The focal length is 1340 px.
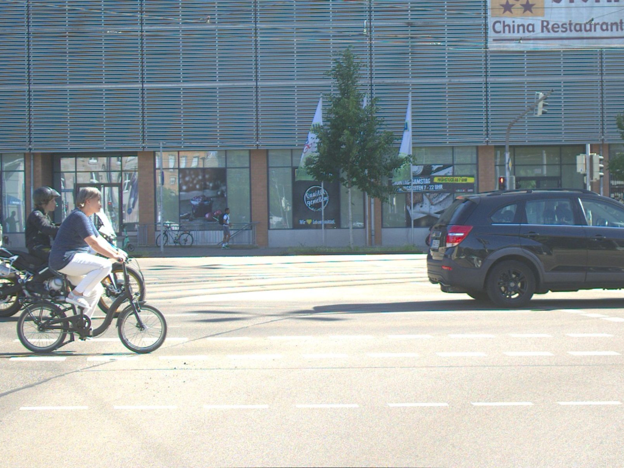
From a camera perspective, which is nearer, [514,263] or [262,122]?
[514,263]

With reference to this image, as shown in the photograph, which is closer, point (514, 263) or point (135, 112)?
point (514, 263)

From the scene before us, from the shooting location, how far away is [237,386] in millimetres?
11275

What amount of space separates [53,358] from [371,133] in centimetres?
4143

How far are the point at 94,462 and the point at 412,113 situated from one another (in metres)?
55.0

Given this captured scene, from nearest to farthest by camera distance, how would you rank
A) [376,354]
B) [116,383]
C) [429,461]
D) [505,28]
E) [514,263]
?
[429,461] < [116,383] < [376,354] < [514,263] < [505,28]

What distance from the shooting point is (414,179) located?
63.0 m

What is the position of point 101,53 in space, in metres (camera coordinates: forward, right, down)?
(62.94, -9.90, -8.43)

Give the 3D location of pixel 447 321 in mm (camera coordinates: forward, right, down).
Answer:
(17070, 1730, 1118)

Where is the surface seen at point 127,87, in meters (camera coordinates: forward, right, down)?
(62.94, -8.69, -6.84)

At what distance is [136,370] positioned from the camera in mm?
12238

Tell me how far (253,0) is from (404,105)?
8.63m

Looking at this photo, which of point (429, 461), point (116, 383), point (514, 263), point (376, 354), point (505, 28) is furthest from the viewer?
point (505, 28)

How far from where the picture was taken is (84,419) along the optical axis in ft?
32.1

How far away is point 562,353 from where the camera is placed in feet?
45.2

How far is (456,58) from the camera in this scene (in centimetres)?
6217

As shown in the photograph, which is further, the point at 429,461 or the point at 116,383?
the point at 116,383

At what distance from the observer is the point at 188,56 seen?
62755mm

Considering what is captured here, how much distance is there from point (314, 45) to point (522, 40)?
9.62m

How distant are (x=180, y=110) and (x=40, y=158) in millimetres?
7129

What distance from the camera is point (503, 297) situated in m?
19.2

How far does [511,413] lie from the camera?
1010 centimetres

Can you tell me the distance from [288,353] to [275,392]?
8.48 ft
